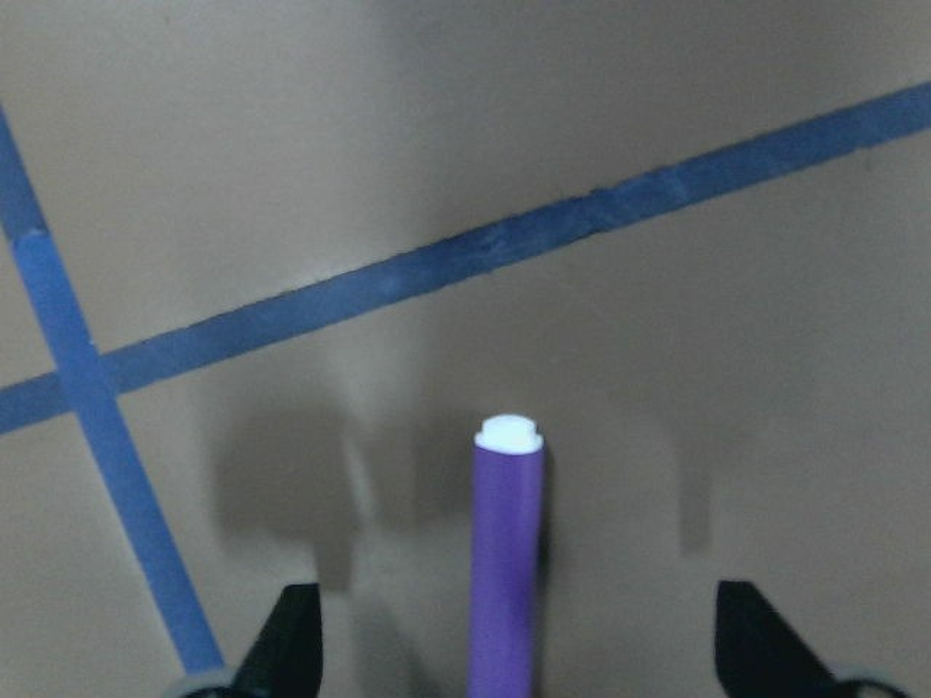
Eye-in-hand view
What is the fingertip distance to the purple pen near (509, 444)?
39mm

